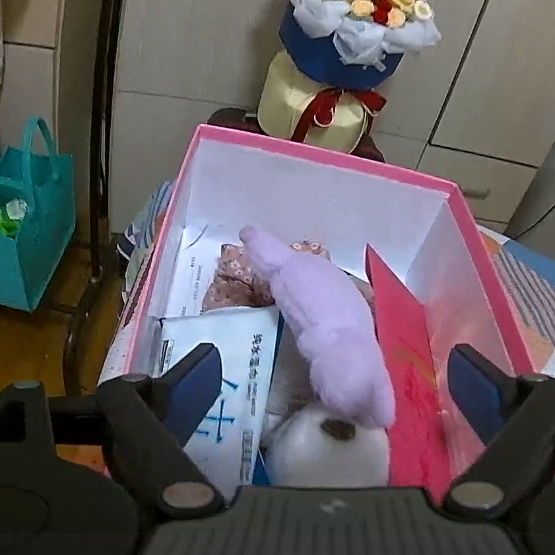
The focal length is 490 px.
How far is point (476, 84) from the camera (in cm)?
103.1
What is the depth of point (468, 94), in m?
1.043
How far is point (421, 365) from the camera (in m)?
0.326
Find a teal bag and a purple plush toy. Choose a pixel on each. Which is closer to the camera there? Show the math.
Teal bag: pixel (2, 269), depth ≈ 73.9 cm
Purple plush toy: pixel (322, 305), depth ≈ 23.9 cm
Compare the depths: 23.9 < 73.9
Closer to the camera: purple plush toy
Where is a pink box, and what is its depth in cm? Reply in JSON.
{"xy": [296, 192], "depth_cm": 37.2}
